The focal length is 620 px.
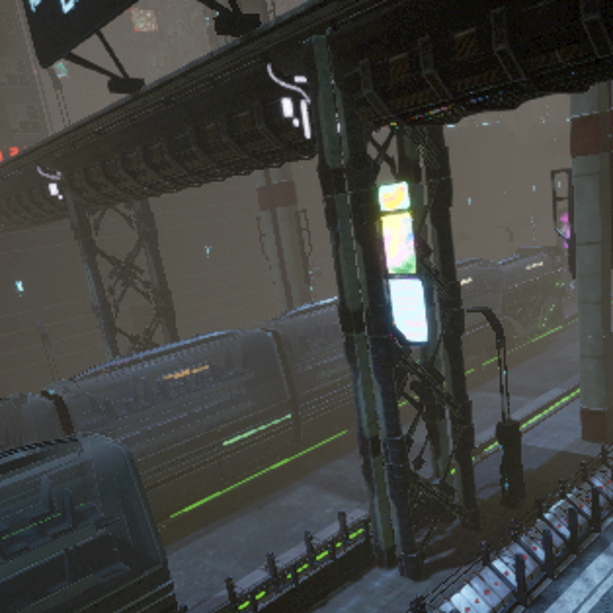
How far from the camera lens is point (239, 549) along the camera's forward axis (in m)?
19.1

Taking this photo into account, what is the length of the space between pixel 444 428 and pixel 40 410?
12.1 meters

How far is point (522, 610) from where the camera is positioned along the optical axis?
1244 cm

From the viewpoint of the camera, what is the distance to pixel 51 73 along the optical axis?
3901cm

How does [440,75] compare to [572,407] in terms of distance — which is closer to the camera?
[440,75]

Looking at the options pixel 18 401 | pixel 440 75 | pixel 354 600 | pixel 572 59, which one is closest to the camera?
pixel 572 59

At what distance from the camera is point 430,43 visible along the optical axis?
1057 cm

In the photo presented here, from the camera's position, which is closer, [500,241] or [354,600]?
[354,600]

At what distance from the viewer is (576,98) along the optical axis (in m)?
18.8

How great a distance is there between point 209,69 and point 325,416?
14304 mm

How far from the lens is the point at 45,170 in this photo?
77.5 feet

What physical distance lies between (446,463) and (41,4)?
1453cm

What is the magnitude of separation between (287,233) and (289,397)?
9.36m

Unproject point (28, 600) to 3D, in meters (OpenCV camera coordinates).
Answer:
(-5.94, 6.33, 12.78)

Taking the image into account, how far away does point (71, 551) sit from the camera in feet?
45.7

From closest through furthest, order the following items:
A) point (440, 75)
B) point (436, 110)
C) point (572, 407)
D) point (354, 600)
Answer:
point (440, 75), point (436, 110), point (354, 600), point (572, 407)

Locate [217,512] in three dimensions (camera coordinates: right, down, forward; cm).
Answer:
(-320, 757, 2195)

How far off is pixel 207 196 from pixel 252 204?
3595mm

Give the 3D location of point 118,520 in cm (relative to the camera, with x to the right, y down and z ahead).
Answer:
(-391, 451, 1264)

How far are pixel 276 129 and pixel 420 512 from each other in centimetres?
1040

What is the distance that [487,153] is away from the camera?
2482 inches

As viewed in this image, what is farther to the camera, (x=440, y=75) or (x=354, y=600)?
(x=354, y=600)

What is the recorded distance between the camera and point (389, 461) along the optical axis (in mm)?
13918
